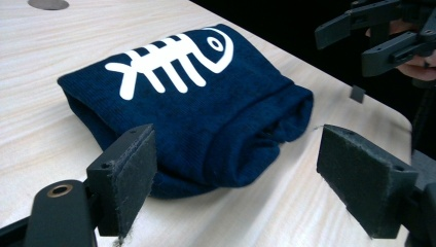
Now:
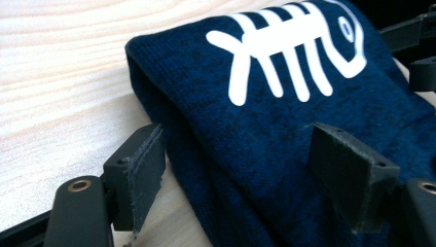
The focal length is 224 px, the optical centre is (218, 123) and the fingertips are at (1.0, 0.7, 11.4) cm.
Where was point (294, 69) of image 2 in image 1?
[172, 75]
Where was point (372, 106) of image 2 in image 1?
[235, 86]
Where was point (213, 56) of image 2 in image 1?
[109, 76]
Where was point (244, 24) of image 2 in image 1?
[132, 55]
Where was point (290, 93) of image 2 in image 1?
[171, 89]
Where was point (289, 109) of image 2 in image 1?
[171, 98]
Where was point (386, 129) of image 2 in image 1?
[242, 97]
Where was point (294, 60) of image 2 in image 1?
[172, 69]
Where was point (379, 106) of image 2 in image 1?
[240, 85]
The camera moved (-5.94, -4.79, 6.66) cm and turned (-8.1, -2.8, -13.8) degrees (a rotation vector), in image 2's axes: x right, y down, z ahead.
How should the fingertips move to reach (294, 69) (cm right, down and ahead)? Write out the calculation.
Same point in image 1: (172, 75)
Lens distortion: small
With the camera's turn undone = (172, 75) rotated by (8.1, 2.8, 13.8) degrees = (199, 33)
Disparity in x = 199 - 294 = -95 px
Pixels from centre = 199 - 218 = -19 px
Depth = (focal length · move right - pixels from centre · move ahead) / disparity = (224 · (-5.94) - (-19) · 6.66) / (-95) = (-1330.56 - (-126.54)) / (-95) = -1204.02 / (-95) = 12.7 cm
Right of the camera = (x - centre x) · depth / focal length = (294 - 218) · 12.7 / 224 = 4.3 cm
Down from the camera = (y - centre y) · depth / focal length = (69 - 123) · 12.7 / 224 = -3.1 cm
Offset = (right, down, depth) - fingertips = (4.3, -3.1, 12.7) - (1.0, 0.7, 11.4) = (3.3, -3.8, 1.3) cm
If I closed now, would that point be between the fingertips? no
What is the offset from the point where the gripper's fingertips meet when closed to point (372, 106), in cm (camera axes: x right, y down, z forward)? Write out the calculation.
Same point in image 1: (235, 86)
Lens distortion: small
With the camera's turn undone = (235, 86) rotated by (8.1, 2.8, 13.8) degrees = (259, 59)
Disparity in x = 259 - 372 = -113 px
Pixels from centre = 259 - 218 = 41 px
Depth = (focal length · move right - pixels from centre · move ahead) / disparity = (224 · (-5.94) - 41 · 6.66) / (-113) = (-1330.56 - 273.06) / (-113) = -1603.62 / (-113) = 14.2 cm
Right of the camera = (x - centre x) · depth / focal length = (372 - 218) · 14.2 / 224 = 9.8 cm
Down from the camera = (y - centre y) · depth / focal length = (106 - 123) · 14.2 / 224 = -1.1 cm
Offset = (right, down, depth) - fingertips = (9.8, -1.1, 14.2) - (1.0, 0.7, 11.4) = (8.8, -1.8, 2.8) cm
If I closed now, would that point be between the fingertips? no
